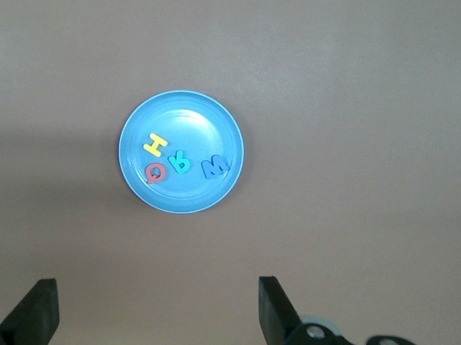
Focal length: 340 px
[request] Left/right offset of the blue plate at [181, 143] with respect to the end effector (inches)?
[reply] Right 0.5 inches
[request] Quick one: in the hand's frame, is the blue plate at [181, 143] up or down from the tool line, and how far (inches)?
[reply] Up 1.5 inches
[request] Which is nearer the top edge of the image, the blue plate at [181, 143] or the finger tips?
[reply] The blue plate at [181, 143]
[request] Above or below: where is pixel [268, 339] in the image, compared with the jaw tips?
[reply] Below
